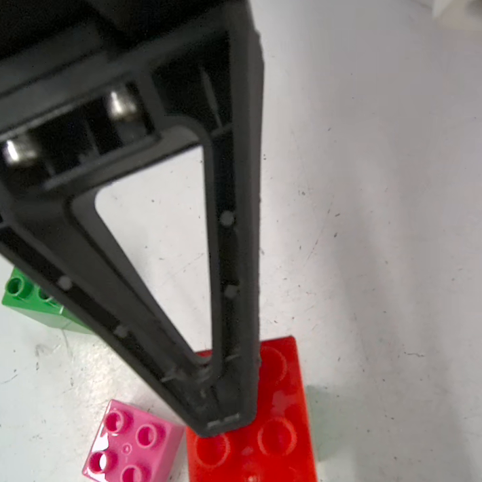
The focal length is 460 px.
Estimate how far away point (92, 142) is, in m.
0.088
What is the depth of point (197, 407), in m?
0.108
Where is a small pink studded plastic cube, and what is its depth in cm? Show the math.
Location: (130, 459)
Edge pixels: (95, 437), (171, 467)
Size in pixels = √((171 - 95)² + (467 - 437)²) = 82 px
Actual size ≈ 3.5 cm
Distance from the camera = focal length · actual size / size in pixels = 460 · 3.5 / 82 = 19.6 cm
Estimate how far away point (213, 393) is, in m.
0.105
